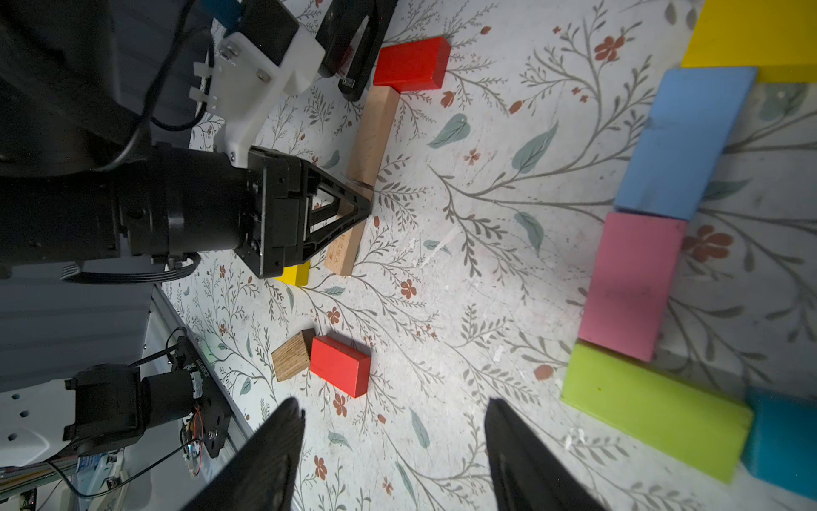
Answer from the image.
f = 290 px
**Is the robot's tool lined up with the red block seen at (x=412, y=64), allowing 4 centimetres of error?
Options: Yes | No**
No

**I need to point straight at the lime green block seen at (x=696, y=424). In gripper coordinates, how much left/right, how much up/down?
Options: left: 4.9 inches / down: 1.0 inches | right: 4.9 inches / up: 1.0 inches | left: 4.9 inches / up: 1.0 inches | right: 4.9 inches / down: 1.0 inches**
right: 4.9 inches / down: 1.0 inches

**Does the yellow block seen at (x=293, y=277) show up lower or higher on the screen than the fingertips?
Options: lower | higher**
higher

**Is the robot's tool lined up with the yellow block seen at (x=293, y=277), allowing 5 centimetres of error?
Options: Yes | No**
No

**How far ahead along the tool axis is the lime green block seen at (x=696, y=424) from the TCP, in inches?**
0.6 inches

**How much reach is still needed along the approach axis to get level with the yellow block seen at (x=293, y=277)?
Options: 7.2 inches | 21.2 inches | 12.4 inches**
7.2 inches

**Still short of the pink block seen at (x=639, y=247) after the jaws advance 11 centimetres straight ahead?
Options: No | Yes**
No

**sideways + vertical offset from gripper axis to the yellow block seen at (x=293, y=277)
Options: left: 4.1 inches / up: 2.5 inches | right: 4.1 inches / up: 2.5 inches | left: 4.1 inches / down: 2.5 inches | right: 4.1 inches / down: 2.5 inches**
left: 4.1 inches / down: 2.5 inches

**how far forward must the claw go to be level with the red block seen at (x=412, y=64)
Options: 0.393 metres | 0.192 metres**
0.192 metres

